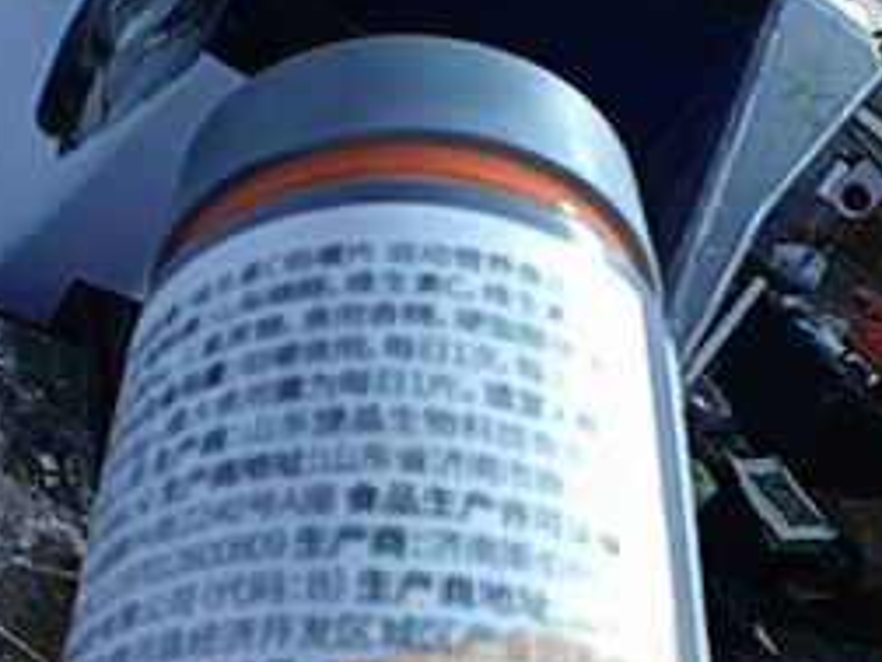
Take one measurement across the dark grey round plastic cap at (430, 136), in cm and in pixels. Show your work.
Actual size: about 4.0 cm
Opposite edges: (199, 130), (616, 142)
Size in the image = sqrt((616 - 199)^2 + (142 - 130)^2) = 417 px
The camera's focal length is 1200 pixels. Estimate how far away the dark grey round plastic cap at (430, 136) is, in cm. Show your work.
Distance = focal length * actual size / size in the image = 1200 * 4.0 / 417 = 11.5 cm
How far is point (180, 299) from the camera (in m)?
0.099
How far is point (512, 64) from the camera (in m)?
0.111
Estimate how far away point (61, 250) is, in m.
0.767
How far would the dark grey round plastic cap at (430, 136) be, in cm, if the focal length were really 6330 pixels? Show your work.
Distance = focal length * actual size / size in the image = 6330 * 4.0 / 417 = 60.7 cm
